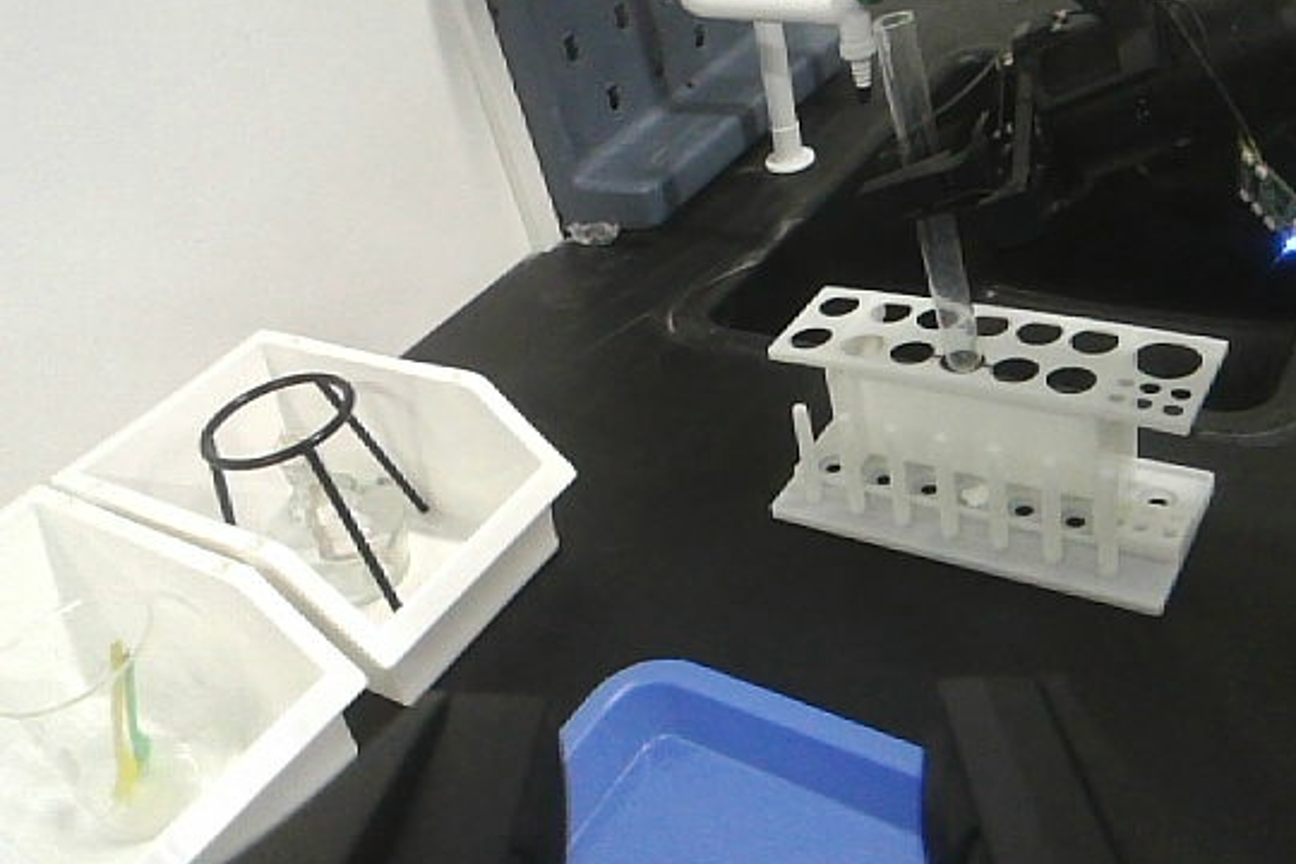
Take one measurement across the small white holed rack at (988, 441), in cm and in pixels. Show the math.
Actual span ~ 13.7 cm
Edge pixels: (967, 568), (1010, 310)
Apparent span = sqrt((1010 - 967)**2 + (568 - 310)**2) = 262 px
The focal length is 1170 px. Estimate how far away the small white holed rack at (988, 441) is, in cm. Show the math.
Distance = focal length * actual span / apparent span = 1170 * 13.7 / 262 = 61.2 cm
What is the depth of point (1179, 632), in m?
0.559
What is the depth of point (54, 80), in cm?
66.2
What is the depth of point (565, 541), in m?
0.693
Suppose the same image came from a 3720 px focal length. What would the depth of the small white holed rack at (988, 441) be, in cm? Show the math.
Distance = focal length * actual span / apparent span = 3720 * 13.7 / 262 = 194.5 cm
